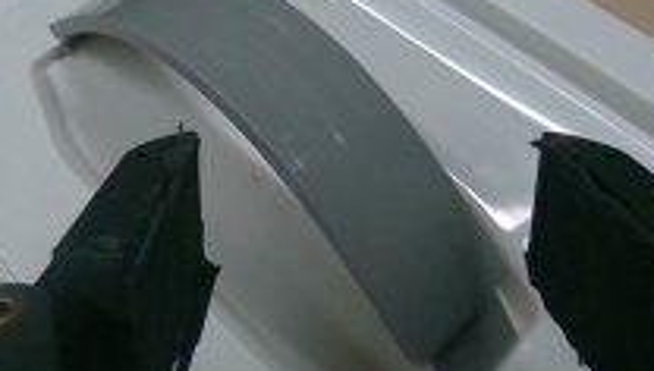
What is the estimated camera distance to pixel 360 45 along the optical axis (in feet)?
0.968

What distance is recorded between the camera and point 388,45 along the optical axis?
29.4 centimetres

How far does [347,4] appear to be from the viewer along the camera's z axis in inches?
11.96

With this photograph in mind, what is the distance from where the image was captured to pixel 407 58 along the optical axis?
291 mm

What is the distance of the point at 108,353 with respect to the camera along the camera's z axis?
0.239ft

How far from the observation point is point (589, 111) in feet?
0.903

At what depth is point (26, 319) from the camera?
66 millimetres

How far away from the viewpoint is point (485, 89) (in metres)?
0.283
